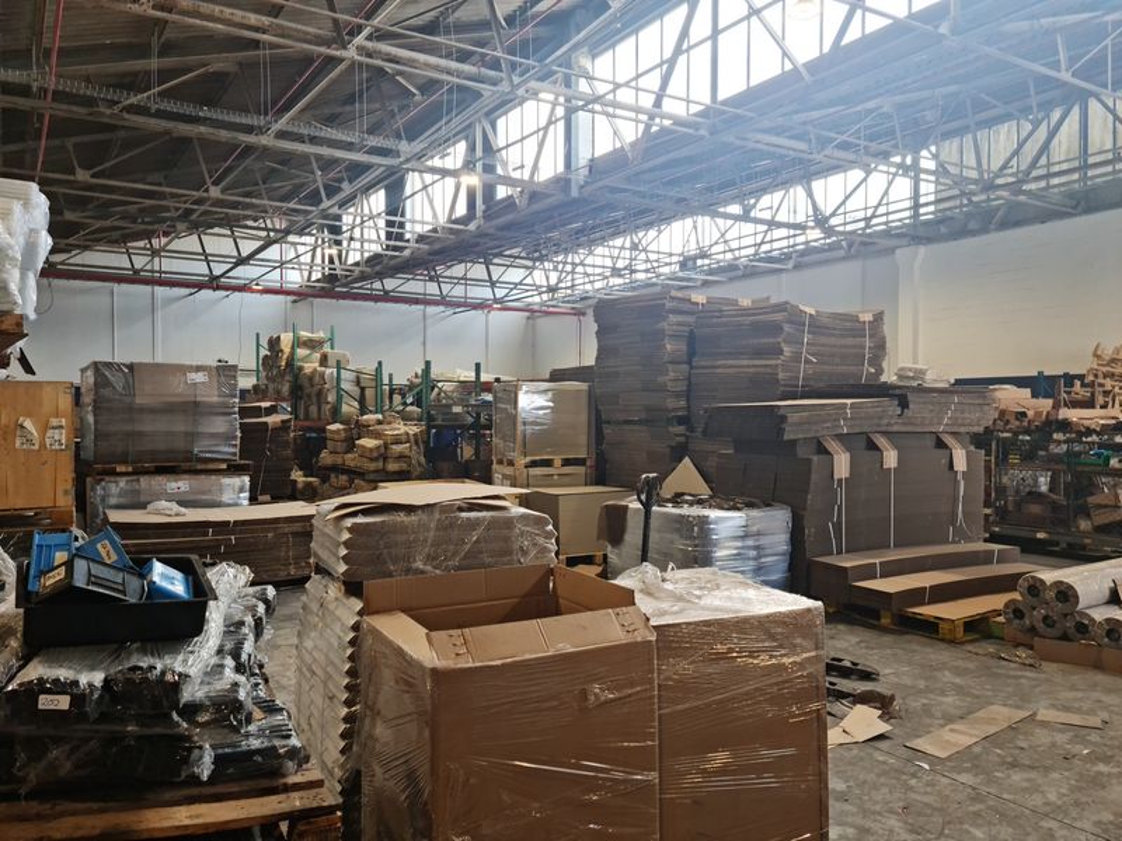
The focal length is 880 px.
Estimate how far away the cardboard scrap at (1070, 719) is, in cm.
438.0
